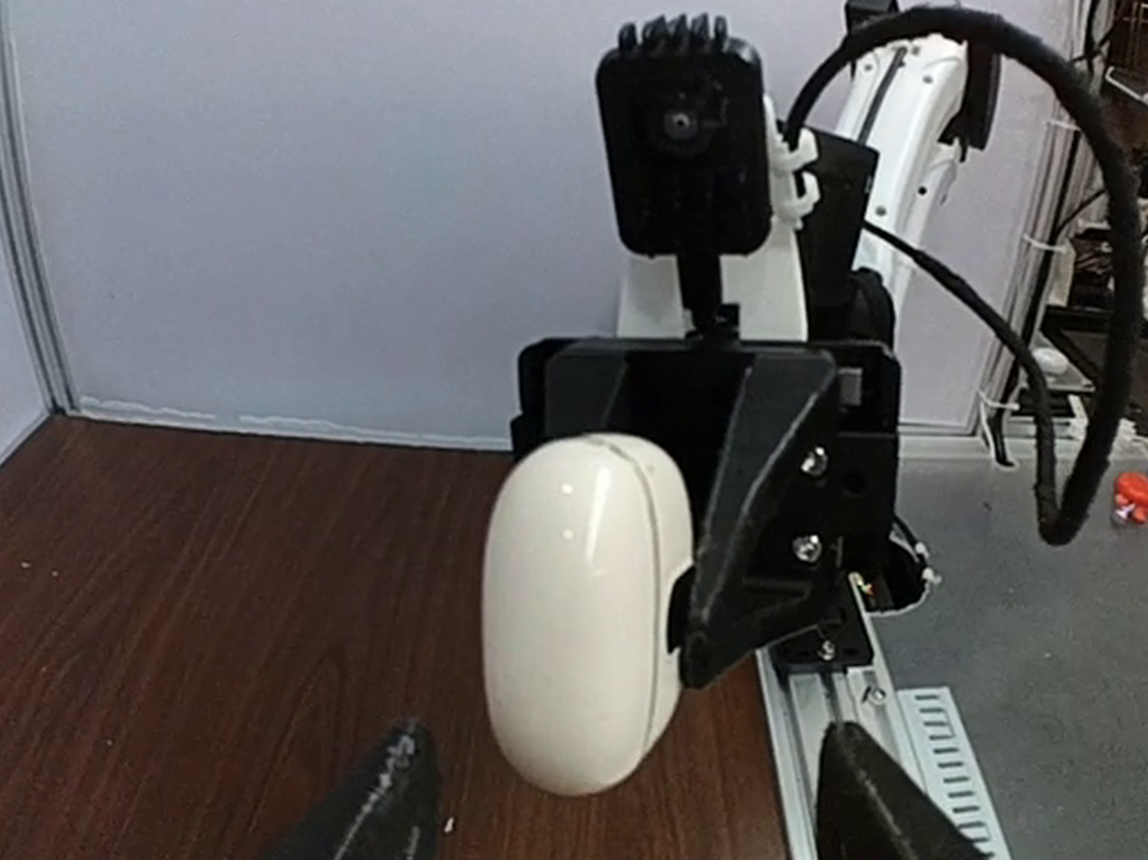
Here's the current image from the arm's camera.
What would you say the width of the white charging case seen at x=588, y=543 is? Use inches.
Something like 1.0 inches.
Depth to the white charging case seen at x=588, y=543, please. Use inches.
About 3.6 inches from the camera.
